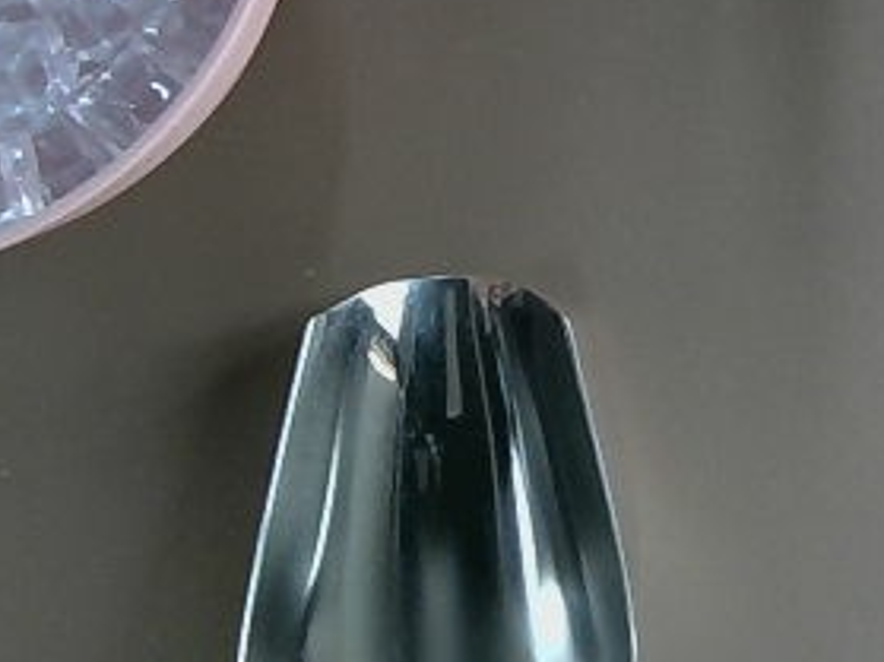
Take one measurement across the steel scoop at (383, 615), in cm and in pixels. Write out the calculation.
True size ≈ 9.7 cm
Edges: (245, 604), (636, 637)
Apparent size = √((636 - 245)² + (637 - 604)²) = 392 px
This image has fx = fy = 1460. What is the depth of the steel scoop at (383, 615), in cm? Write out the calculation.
Distance from the camera = focal length × true size / apparent size = 1460 × 9.7 / 392 = 36.1 cm
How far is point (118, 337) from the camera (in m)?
0.40
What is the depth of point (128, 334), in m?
0.40
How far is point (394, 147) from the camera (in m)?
0.41
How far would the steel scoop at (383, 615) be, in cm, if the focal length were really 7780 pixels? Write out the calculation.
Distance from the camera = focal length × true size / apparent size = 7780 × 9.7 / 392 = 192.5 cm
